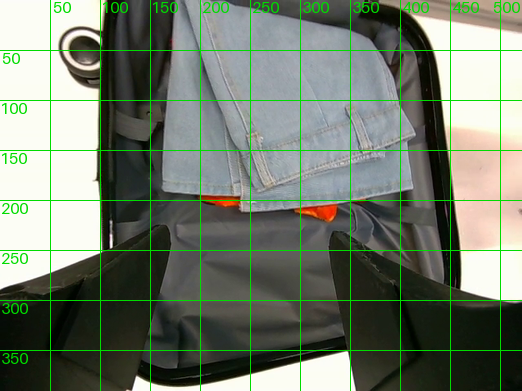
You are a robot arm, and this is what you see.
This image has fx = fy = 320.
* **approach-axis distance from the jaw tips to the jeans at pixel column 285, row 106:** 8.5 inches.
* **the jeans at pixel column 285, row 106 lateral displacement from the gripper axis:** Right by 1.2 inches.
